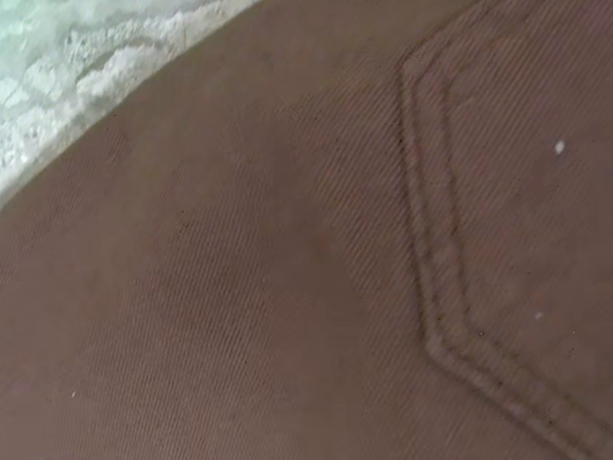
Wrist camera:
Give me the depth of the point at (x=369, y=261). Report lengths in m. Roughly 0.139 meters.
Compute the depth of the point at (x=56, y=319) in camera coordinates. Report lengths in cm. I'd estimate 18.1 centimeters.
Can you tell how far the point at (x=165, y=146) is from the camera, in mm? Somewhere near 167 millimeters.
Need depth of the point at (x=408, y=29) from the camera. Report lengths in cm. It's about 14.5 centimeters away.
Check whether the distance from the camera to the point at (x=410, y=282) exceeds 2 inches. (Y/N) Y.
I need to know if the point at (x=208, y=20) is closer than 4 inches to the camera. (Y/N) N.
